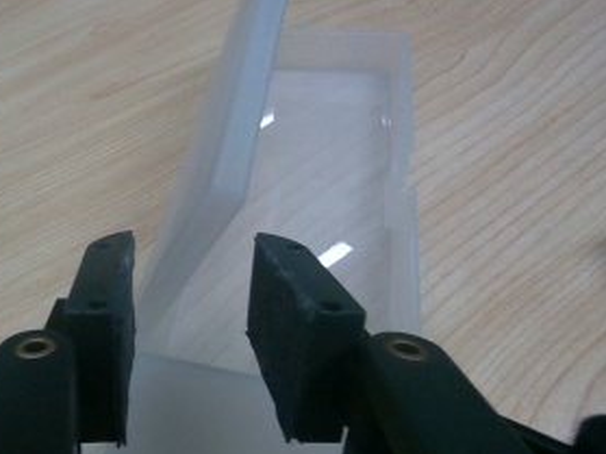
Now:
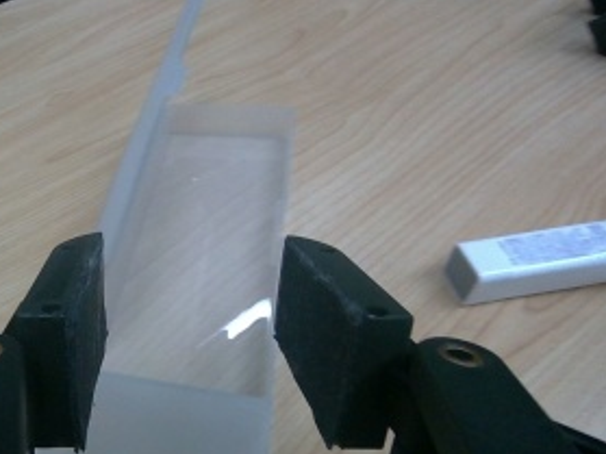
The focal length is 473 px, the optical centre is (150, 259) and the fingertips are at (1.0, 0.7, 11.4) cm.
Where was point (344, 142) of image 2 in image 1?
[467, 79]
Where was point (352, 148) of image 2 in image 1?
[479, 87]
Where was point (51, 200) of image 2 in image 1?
[99, 143]
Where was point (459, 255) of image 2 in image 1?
out of view
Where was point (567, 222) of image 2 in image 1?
out of view
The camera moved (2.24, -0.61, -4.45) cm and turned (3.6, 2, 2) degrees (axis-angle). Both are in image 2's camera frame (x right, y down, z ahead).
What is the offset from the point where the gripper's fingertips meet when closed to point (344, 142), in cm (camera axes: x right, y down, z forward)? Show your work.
Match in image 1: (467, 79)
Lens distortion: small
With the camera's turn undone = (467, 79) rotated by (-3.6, -2, -2) degrees = (431, 106)
Shift in x = 431 - 344 = 87 px
Pixels from centre = 431 - 150 = 281 px
Depth = (focal length × move right - pixels from centre × move ahead) / shift = (473 × 2.24 - 281 × (-4.45)) / 87 = (1059.52 - (-1250.45)) / 87 = 2309.97 / 87 = 26.6 cm
Right of the camera = (x - centre x) × depth / focal length = (344 - 150) × 26.6 / 473 = 10.9 cm
Down from the camera = (y - centre y) × depth / focal length = (142 - 259) × 26.6 / 473 = -6.6 cm
From the fingertips = (right, down, depth) - fingertips = (10.9, -6.6, 26.6) - (1.0, 0.7, 11.4) = (9.9, -7.3, 15.2) cm
Is that point where the fingertips would close? no
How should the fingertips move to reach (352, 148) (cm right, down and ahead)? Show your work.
Match in image 1: (479, 87)
Lens distortion: small
With the camera's turn undone = (479, 87) rotated by (-3.6, -2, -2) degrees = (443, 113)
Shift in x = 443 - 352 = 91 px
Pixels from centre = 443 - 150 = 293 px
Depth = (focal length × move right - pixels from centre × move ahead) / shift = (473 × 2.24 - 293 × (-4.45)) / 91 = (1059.52 - (-1303.85)) / 91 = 2363.37 / 91 = 26.0 cm
Right of the camera = (x - centre x) × depth / focal length = (352 - 150) × 26.0 / 473 = 11.1 cm
Down from the camera = (y - centre y) × depth / focal length = (148 - 259) × 26.0 / 473 = -6.1 cm
From the fingertips = (right, down, depth) - fingertips = (11.1, -6.1, 26.0) - (1.0, 0.7, 11.4) = (10.1, -6.8, 14.6) cm
Is that point where the fingertips would close? no
